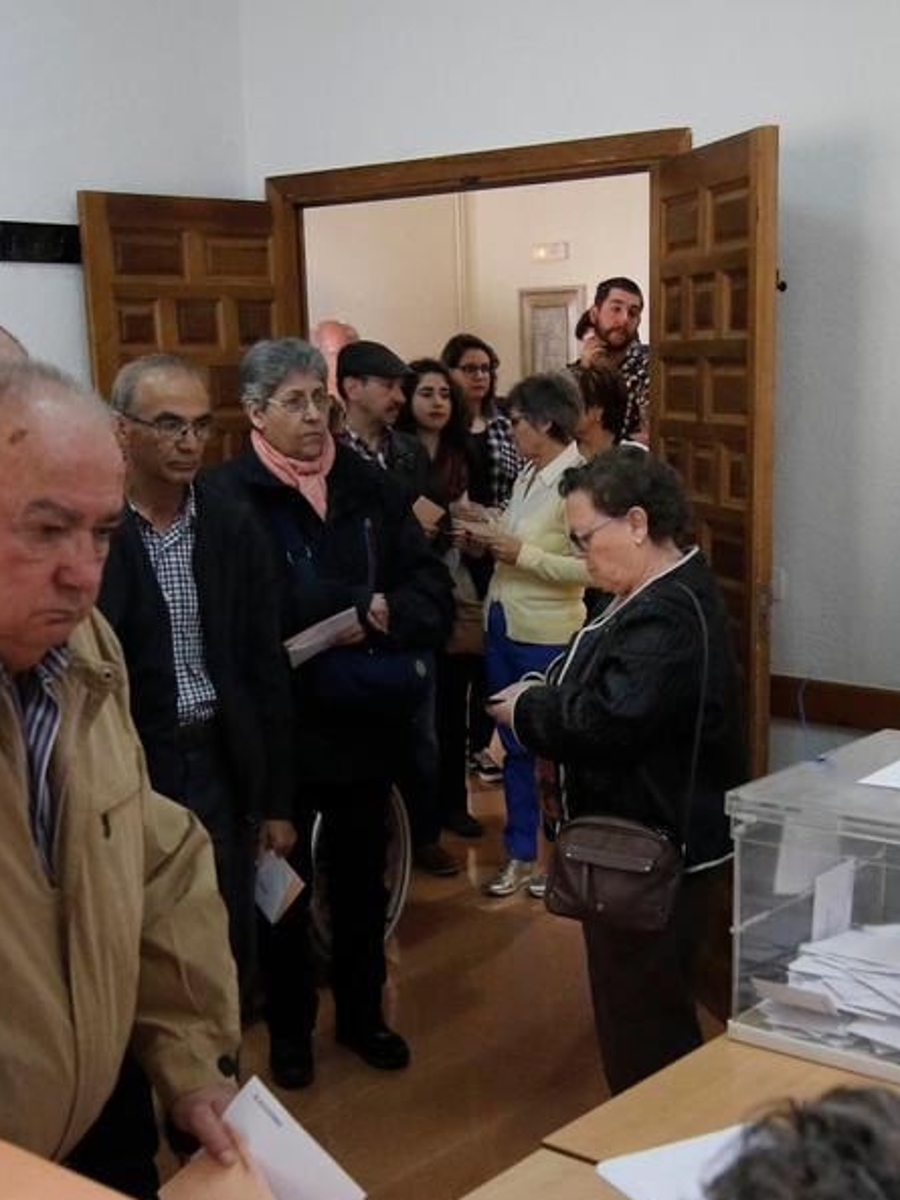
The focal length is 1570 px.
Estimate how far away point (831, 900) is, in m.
2.244
